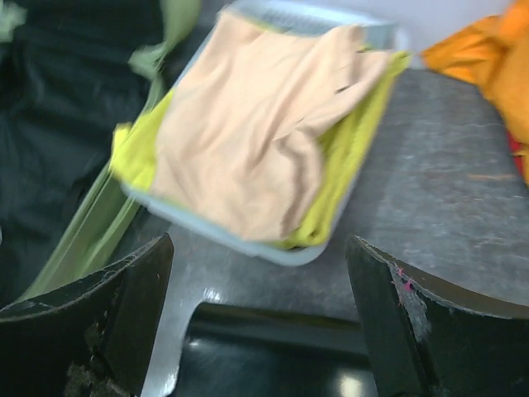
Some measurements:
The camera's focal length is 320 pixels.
Counting only the direction the gripper points, the tan cloth at column 240, row 160 is ahead of the jaw tips by 174 mm.
Counting only the direction the gripper points, the white basket at column 300, row 18 is ahead of the jaw tips by 420 mm.
Taken left-right from the claw, the white basket at column 300, row 18 is located 59 mm to the right.
